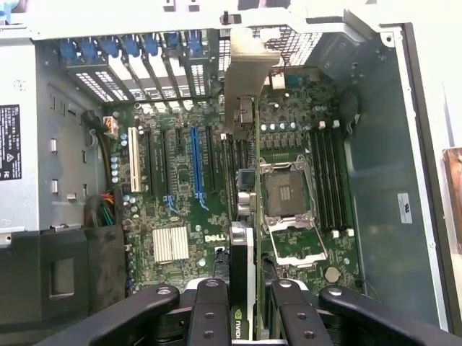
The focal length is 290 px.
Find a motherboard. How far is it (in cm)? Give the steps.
Pixel: (182, 169)
Edge pixels: (123, 208), (347, 178)
Apparent size = √((347 − 123)² + (208 − 178)²) = 226 px
Actual size ≈ 30.7 cm
Depth = focal length × actual size / apparent size = 290 × 30.7 / 226 = 39.4 cm
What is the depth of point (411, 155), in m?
0.251
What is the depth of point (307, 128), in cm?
39.3
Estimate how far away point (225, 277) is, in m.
0.122
